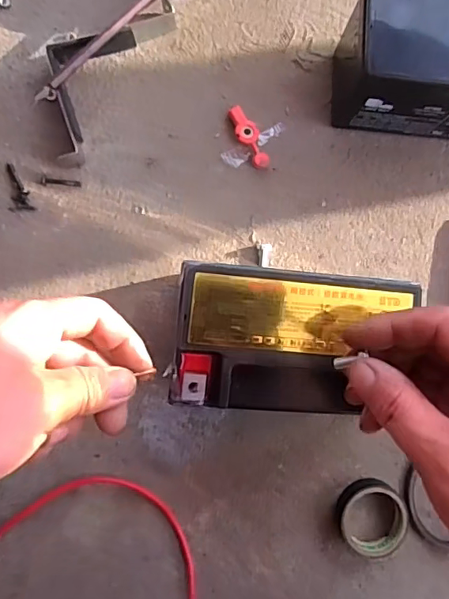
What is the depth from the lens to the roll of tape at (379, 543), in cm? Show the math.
Edges: (372, 478), (372, 559)
Real size parallel to the image plane ≈ 6.0 cm
Apparent size = 559 − 478 = 81 px
Focal length ≈ 520 px
Distance from the camera = focal length × real size ÷ apparent size = 520 × 6.0 ÷ 81 = 38.5 cm
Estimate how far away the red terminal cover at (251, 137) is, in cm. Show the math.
Edges: (230, 108), (268, 167)
Real size parallel to the image plane ≈ 5.3 cm
Apparent size = √((268 − 230)² + (167 − 108)²) = 70 px
Distance from the camera = focal length × real size ÷ apparent size = 520 × 5.3 ÷ 70 = 39.4 cm
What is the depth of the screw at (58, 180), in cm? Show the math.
Edges: (39, 179), (81, 187)
Real size parallel to the image plane ≈ 3.0 cm
Apparent size = √((81 − 39)² + (187 − 179)²) = 43 px
Distance from the camera = focal length × real size ÷ apparent size = 520 × 3.0 ÷ 43 = 36.3 cm
